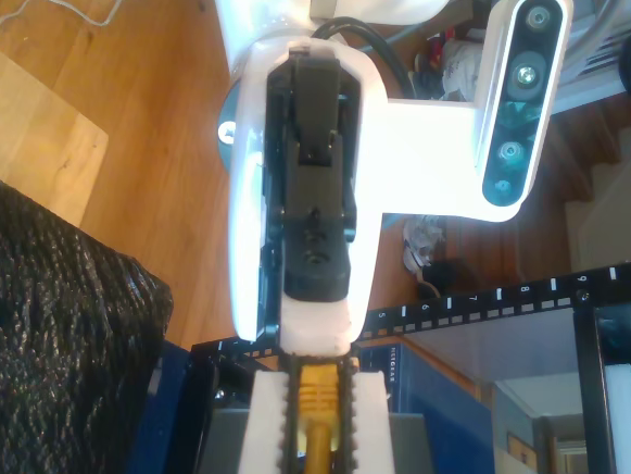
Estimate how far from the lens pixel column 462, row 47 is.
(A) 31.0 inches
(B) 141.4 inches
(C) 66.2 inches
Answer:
B
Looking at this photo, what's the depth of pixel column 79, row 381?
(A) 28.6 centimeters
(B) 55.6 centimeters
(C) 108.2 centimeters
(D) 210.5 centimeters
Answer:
B
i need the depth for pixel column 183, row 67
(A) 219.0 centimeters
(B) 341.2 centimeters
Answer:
A
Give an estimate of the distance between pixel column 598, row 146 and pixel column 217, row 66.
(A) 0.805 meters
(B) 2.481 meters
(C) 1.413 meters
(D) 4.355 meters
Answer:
B
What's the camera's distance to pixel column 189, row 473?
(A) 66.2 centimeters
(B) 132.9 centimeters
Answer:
A
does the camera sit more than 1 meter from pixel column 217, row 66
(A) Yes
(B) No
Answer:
A
